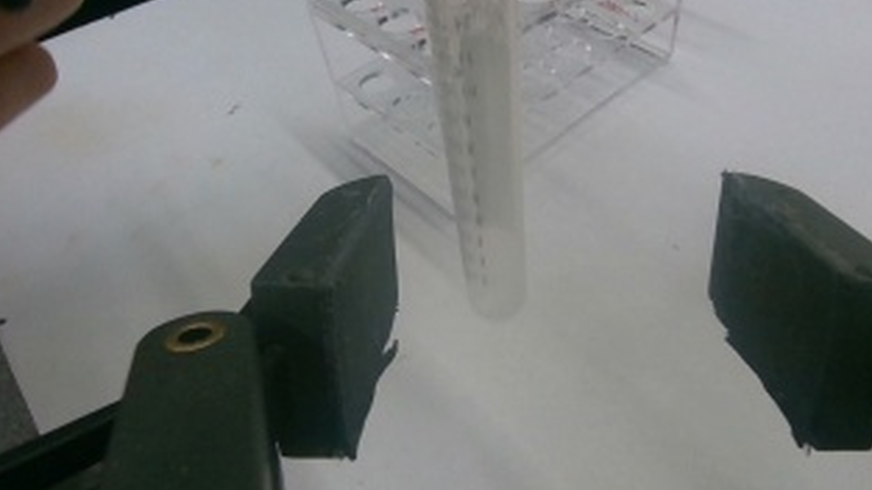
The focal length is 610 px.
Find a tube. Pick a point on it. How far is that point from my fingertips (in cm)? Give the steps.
Where the fingertips would meet: pixel (559, 260), depth ≈ 11.2 cm
Tube: pixel (480, 143), depth ≈ 12.1 cm
Forward = object depth − fingertip depth = 12.1 − 11.2 = 0.9 cm
Right of the fingertips ≈ -1.5 cm
Down from the fingertips ≈ -2.3 cm
Total distance = √(forward² + right² + down²) = √(0.9² + (-1.5)² + (-2.3)²) = 2.9 cm
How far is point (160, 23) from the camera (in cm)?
37.9
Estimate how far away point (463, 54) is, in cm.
10.8
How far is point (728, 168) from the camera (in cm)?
26.6
